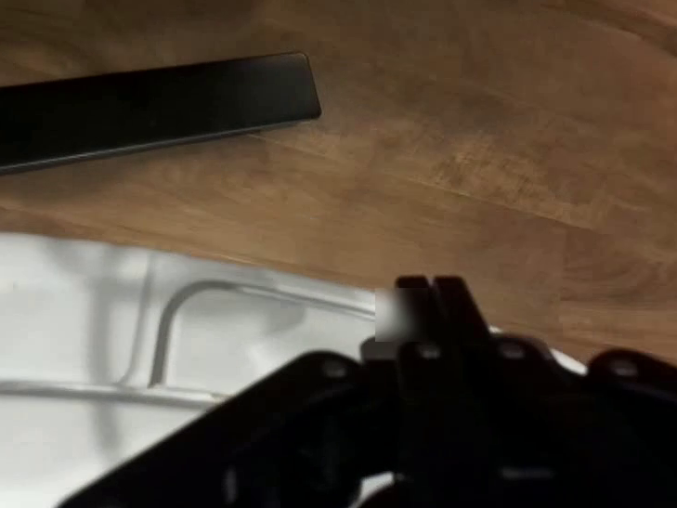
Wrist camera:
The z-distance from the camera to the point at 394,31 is 871 millimetres.
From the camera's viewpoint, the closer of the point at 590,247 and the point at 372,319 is the point at 372,319.
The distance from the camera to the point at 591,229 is 913 millimetres.
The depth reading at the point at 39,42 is 735 millimetres.
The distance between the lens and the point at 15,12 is 731 millimetres.
